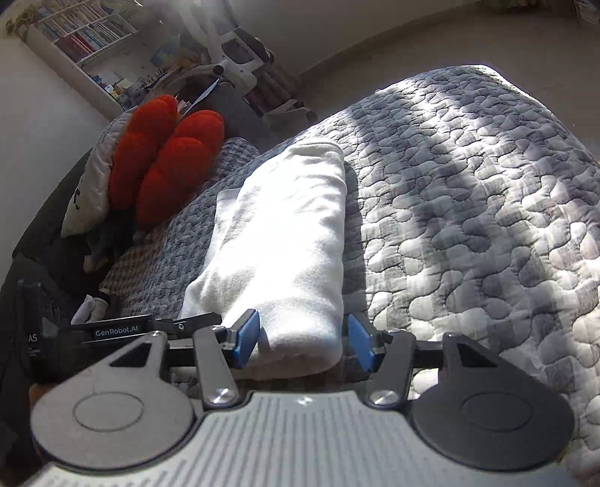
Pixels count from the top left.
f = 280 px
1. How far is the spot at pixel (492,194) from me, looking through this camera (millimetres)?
169
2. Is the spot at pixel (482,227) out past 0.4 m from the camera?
no
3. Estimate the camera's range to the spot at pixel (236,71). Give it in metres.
1.09
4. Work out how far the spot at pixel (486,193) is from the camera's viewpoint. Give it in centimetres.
17
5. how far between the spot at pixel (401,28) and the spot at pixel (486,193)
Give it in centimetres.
215
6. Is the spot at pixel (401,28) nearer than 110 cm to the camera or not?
no
